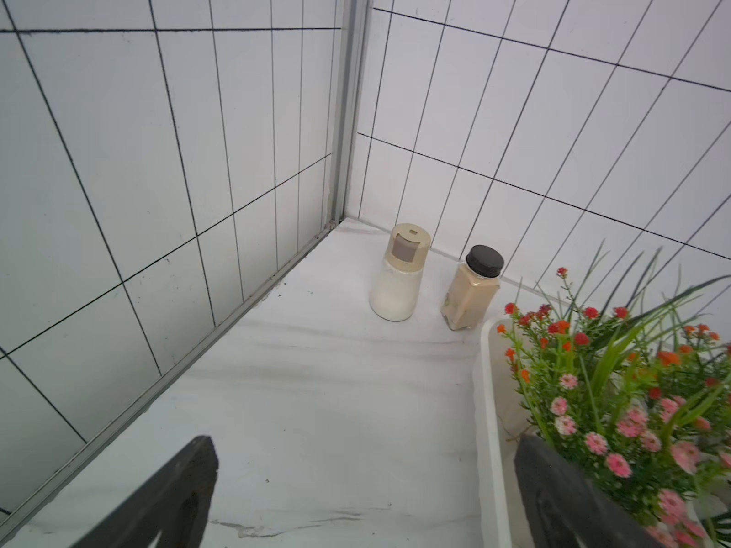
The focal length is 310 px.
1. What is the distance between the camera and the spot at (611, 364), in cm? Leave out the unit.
20.5
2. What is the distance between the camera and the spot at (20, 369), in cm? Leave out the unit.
22.0
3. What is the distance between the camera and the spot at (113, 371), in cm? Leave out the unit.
29.2
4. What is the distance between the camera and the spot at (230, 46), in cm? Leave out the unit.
28.5
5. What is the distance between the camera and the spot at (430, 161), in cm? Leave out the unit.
49.8
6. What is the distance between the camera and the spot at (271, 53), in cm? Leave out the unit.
33.4
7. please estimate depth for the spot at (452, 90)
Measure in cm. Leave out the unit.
43.9
